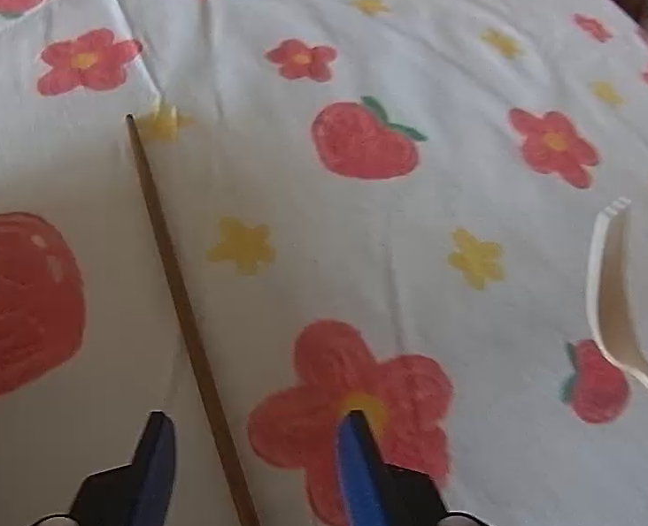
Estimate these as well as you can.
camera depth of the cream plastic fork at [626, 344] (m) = 0.140
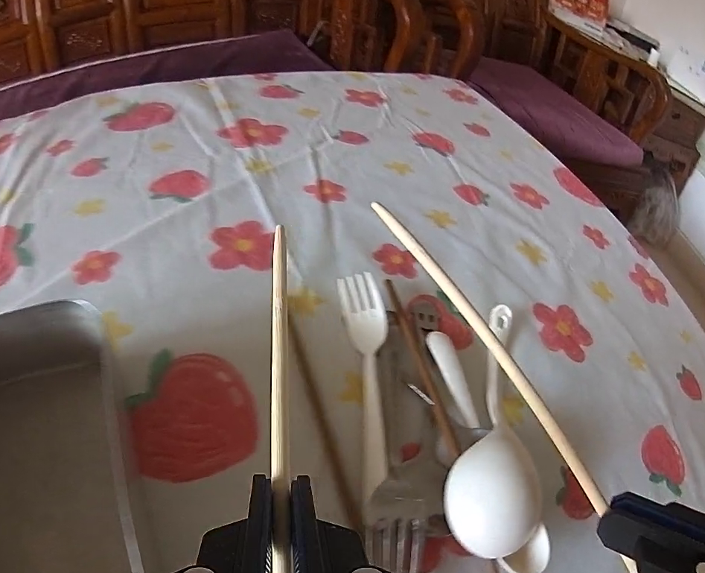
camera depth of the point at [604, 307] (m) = 0.357
